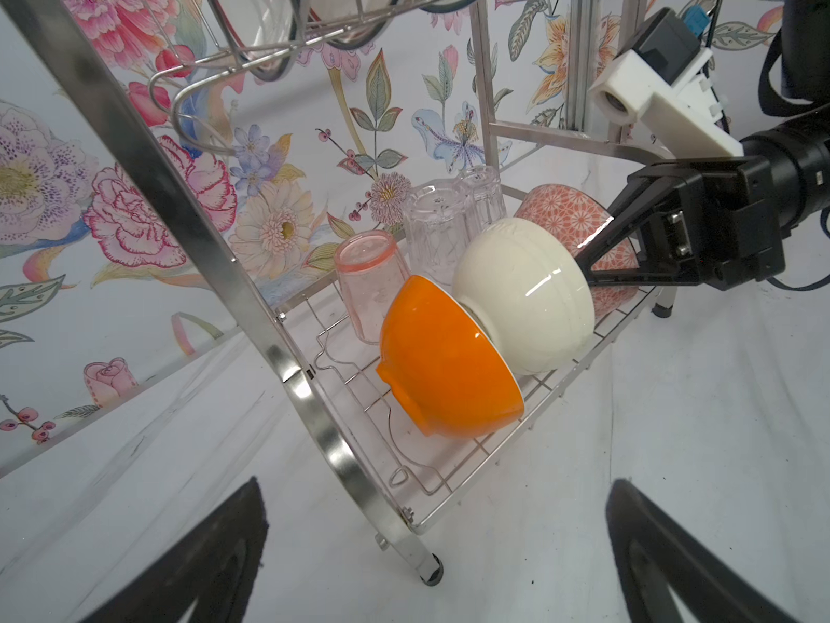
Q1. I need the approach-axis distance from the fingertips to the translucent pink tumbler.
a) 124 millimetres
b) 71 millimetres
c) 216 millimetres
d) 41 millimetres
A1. c

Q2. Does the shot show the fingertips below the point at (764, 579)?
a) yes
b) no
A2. b

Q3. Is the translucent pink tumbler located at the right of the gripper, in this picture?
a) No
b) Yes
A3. a

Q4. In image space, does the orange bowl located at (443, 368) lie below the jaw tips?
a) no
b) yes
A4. a

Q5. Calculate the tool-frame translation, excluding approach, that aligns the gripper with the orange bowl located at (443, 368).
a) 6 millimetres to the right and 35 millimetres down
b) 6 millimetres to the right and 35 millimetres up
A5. a

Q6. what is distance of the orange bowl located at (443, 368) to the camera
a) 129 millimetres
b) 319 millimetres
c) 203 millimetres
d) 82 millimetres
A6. c

